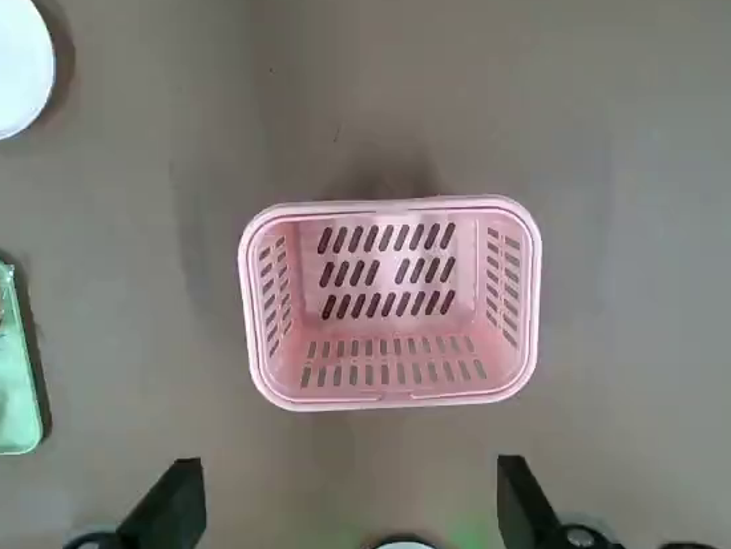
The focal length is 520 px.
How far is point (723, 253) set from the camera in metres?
0.605

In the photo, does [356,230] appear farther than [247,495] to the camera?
No

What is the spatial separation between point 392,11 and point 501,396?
0.416m

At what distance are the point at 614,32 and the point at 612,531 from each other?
649 millimetres

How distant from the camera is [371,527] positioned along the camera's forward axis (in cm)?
71.0

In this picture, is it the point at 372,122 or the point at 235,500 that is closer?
the point at 372,122

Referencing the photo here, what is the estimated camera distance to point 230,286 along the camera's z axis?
2.064 ft

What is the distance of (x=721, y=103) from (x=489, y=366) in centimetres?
39.7

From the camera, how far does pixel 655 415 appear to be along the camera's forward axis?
660 millimetres

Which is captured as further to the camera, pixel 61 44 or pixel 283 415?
pixel 283 415

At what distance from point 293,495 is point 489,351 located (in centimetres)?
34.9

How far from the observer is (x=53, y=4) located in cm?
55.5

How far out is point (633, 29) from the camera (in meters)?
0.547

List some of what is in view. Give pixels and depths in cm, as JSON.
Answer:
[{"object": "basket", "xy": [388, 305], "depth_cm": 63.1}]

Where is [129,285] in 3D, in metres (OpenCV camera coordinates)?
(-0.285, 0.013, 0.631)

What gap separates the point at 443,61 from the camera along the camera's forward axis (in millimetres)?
561

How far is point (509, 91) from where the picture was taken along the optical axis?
56.6cm

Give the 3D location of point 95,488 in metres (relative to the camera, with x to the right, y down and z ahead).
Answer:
(-0.367, 0.291, 0.702)
